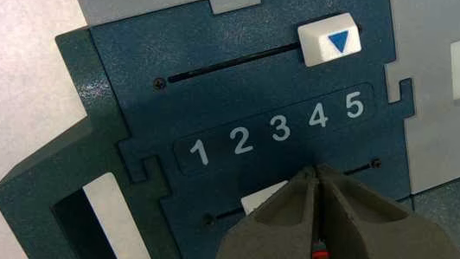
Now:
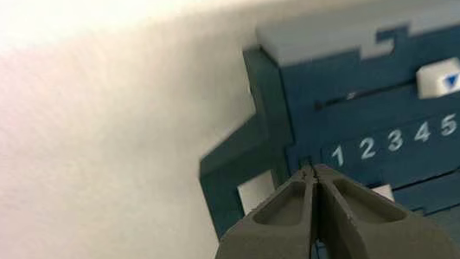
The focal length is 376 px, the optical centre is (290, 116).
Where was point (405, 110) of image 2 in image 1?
[291, 86]
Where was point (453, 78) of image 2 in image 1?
[342, 37]
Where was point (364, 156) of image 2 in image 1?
[238, 151]
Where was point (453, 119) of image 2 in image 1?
[359, 97]
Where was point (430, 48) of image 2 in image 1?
out of view
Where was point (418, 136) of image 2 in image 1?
[312, 121]
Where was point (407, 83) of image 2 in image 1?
[290, 48]
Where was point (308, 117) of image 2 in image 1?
[147, 99]
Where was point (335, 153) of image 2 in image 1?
[195, 149]
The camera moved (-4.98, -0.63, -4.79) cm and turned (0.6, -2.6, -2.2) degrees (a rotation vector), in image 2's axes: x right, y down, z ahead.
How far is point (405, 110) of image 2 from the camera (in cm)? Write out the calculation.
Match in image 1: (291, 86)
Lens distortion: small
Without the rotation = (291, 86) rotated by (-0.6, 2.6, 2.2) degrees = (309, 90)
Parallax in x = 309 − 405 = -96 px
Pixels from centre = 309 − 290 = 19 px
Depth = (focal length × move right − pixels from centre × move ahead) / parallax = (376 × (-4.98) − 19 × (-4.79)) / (-96) = (-1872.48 − (-91.01)) / (-96) = -1781.47 / (-96) = 18.6 cm
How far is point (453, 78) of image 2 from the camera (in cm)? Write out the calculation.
Match in image 1: (342, 37)
Lens distortion: small
Without the rotation = (342, 37) rotated by (-0.6, 2.6, 2.2) degrees = (362, 43)
Parallax in x = 362 − 453 = -91 px
Pixels from centre = 362 − 290 = 72 px
Depth = (focal length × move right − pixels from centre × move ahead) / parallax = (376 × (-4.98) − 72 × (-4.79)) / (-91) = (-1872.48 − (-344.88)) / (-91) = -1527.6 / (-91) = 16.8 cm
